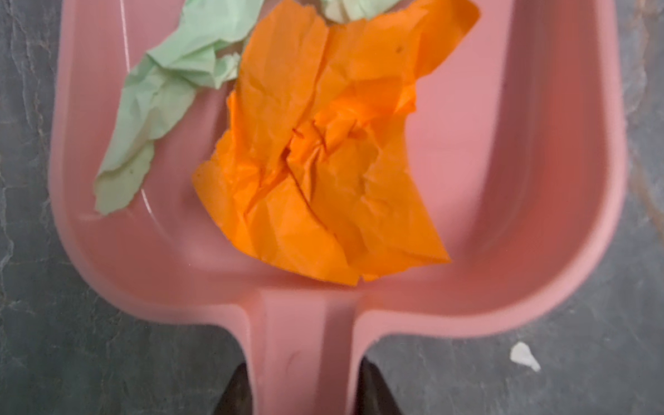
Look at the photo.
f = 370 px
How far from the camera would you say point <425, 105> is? 0.114 m.
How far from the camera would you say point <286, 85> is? 0.096 m.
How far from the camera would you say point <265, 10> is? 0.106 m.
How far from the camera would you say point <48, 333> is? 0.148 m.
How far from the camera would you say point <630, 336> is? 0.133 m.
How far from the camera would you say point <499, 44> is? 0.111 m.
